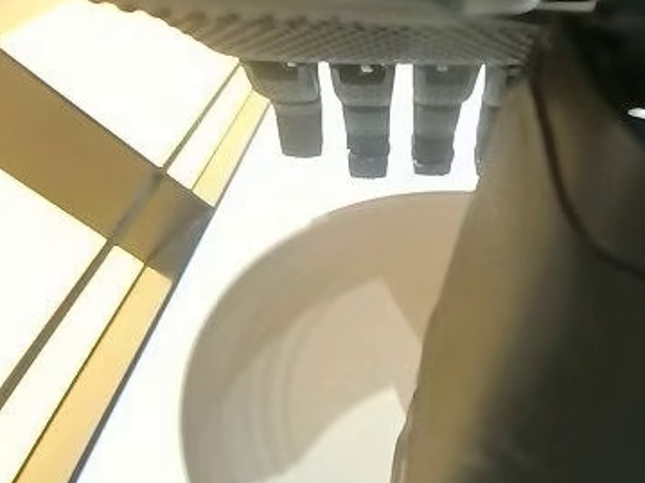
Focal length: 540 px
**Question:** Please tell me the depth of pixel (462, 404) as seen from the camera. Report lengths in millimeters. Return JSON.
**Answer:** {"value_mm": 72}

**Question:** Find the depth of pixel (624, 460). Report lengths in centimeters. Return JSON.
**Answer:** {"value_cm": 6.1}

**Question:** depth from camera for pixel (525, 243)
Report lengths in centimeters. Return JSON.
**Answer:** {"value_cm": 5.8}

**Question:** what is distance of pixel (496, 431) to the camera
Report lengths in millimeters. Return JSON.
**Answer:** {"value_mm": 66}

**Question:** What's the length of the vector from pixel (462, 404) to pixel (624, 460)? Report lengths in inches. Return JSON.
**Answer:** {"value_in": 0.8}

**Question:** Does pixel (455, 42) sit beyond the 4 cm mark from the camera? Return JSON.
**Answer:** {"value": true}

